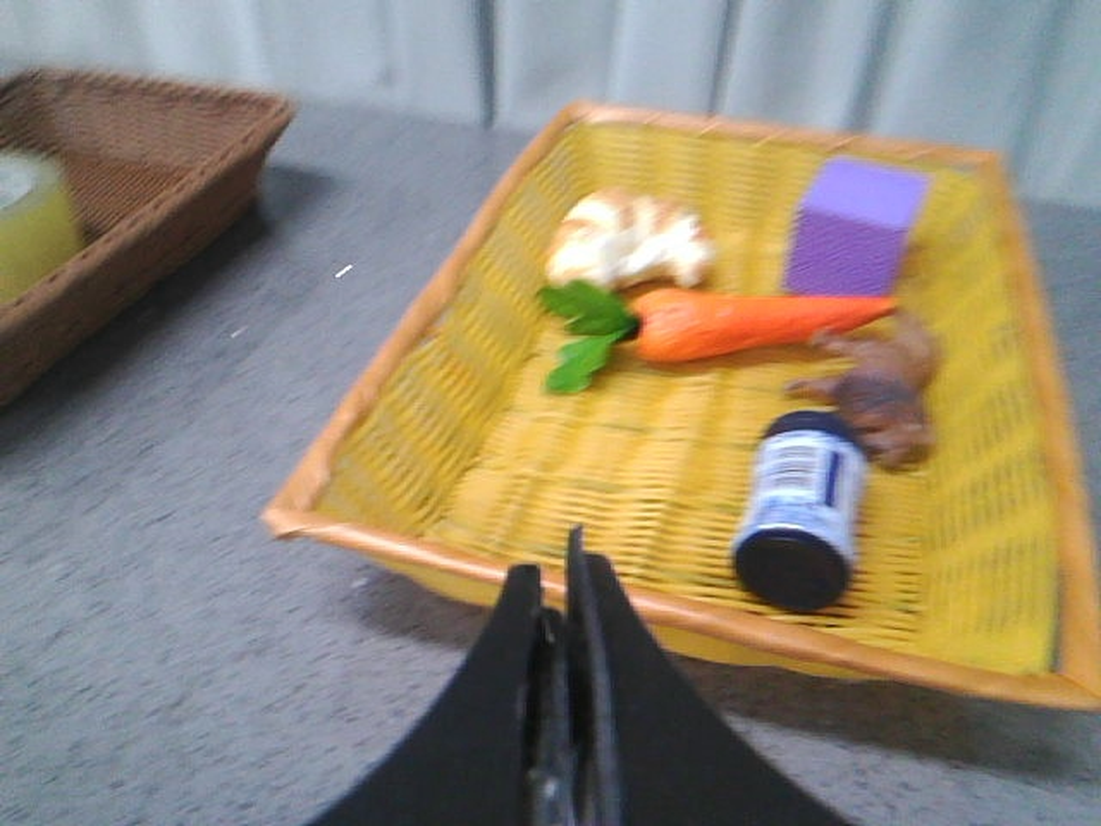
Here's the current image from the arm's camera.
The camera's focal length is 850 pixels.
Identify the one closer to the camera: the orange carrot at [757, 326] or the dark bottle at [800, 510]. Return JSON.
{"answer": "dark bottle"}
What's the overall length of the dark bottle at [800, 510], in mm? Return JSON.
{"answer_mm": 87}
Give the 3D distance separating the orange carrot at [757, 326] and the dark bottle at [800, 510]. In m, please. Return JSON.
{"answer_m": 0.151}
